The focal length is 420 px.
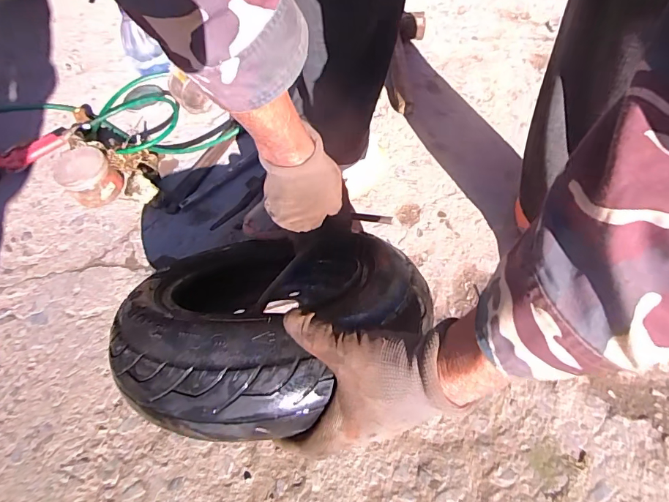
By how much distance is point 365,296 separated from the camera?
41.7 cm

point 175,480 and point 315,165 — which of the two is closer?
point 315,165

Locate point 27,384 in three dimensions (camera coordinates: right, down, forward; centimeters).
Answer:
(-40.9, 17.8, 55.6)

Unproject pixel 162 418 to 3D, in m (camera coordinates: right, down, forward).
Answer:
(-0.137, 0.133, 0.331)

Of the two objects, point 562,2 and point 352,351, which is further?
point 562,2

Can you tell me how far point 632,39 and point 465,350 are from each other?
30.7 cm

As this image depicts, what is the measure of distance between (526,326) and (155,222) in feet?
2.068

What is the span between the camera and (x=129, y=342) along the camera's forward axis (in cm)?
35.7

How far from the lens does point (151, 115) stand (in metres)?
0.854

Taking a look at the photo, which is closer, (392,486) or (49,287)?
(392,486)

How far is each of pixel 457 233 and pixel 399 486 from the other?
36.1 centimetres

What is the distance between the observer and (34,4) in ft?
3.853

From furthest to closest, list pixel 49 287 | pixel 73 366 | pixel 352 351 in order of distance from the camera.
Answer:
pixel 49 287 > pixel 73 366 > pixel 352 351

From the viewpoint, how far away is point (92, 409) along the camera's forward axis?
21.00 inches

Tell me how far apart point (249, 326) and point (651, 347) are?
0.839ft

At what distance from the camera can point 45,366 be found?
22.41 inches

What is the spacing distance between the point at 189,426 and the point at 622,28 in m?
0.484

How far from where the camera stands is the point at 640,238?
0.169 meters

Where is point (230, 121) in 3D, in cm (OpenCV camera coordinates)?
(-20.1, -25.0, 80.8)

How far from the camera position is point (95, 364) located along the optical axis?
0.568 m

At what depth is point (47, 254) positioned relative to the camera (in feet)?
2.200

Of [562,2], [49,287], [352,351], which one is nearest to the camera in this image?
[352,351]

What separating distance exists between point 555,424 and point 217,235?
0.530 meters
